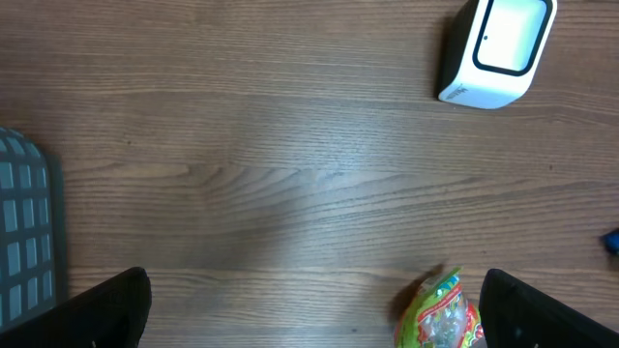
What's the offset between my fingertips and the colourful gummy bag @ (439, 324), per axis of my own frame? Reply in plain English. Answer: 145 millimetres to the right, 235 millimetres down and 172 millimetres forward in the hand's frame.
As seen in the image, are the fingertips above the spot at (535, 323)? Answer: Yes.
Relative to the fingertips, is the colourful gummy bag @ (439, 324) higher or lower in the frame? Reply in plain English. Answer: The colourful gummy bag @ (439, 324) is lower in the frame.
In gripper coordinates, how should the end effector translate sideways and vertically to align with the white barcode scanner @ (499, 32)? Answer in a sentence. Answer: The alignment correction needed for the white barcode scanner @ (499, 32) in the gripper's frame is 205 millimetres to the right and 63 millimetres up.
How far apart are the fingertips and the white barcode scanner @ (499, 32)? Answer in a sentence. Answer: Distance is 371 millimetres.
